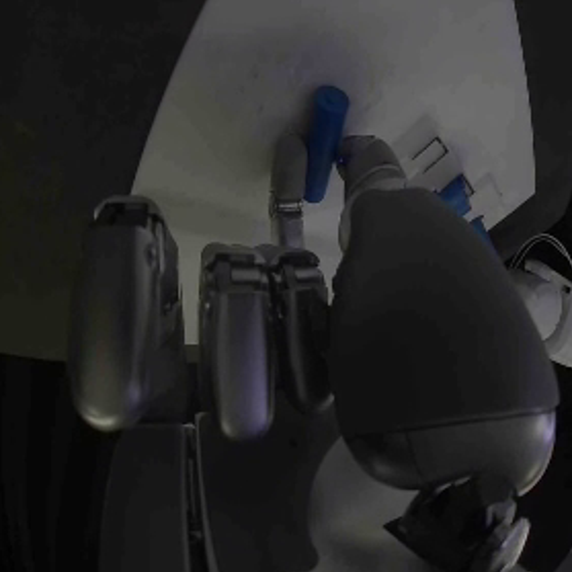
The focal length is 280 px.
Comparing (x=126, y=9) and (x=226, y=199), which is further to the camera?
(x=226, y=199)

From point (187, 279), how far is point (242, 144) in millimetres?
101

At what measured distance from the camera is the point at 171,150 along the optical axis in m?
0.11

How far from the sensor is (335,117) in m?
0.10

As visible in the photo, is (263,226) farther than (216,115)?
Yes

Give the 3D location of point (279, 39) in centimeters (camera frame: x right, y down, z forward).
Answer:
(-0.5, -6.7, 7.9)

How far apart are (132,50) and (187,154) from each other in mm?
44

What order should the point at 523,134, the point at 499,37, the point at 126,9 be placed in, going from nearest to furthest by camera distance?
the point at 126,9, the point at 499,37, the point at 523,134

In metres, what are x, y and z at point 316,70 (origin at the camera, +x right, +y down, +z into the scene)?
(0.010, -0.066, 0.091)

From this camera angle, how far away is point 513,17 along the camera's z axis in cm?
7.3

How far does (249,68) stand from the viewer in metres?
0.09

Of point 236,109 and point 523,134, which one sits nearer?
point 236,109

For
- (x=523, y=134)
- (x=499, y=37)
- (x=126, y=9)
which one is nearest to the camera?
(x=126, y=9)

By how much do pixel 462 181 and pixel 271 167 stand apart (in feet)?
0.38

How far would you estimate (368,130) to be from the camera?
12.2 cm

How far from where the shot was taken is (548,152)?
0.591ft

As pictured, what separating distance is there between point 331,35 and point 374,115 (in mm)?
44

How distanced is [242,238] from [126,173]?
0.248 ft

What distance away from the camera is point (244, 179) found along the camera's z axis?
131 millimetres

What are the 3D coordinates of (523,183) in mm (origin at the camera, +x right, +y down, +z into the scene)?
(258, -79, 217)

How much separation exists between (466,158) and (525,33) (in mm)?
84

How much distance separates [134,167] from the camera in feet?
0.36

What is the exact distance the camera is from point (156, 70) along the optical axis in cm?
8.0
